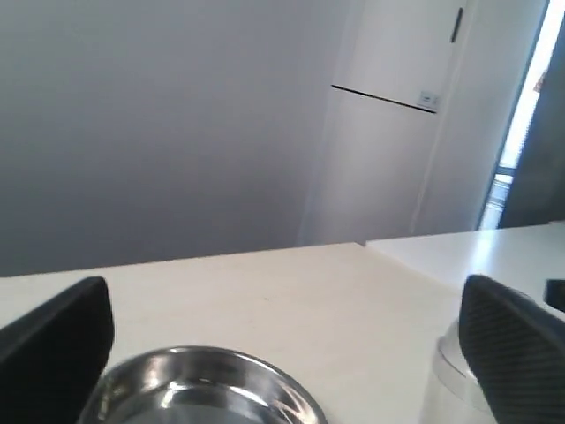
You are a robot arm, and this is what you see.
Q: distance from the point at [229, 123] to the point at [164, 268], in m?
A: 0.455 metres.
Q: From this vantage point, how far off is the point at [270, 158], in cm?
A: 120.8 centimetres.
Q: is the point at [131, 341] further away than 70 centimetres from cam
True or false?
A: False.
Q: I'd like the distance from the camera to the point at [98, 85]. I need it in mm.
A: 861 millimetres.
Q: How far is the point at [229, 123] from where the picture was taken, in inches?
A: 42.7 inches.
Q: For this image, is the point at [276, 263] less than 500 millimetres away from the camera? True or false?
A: False.
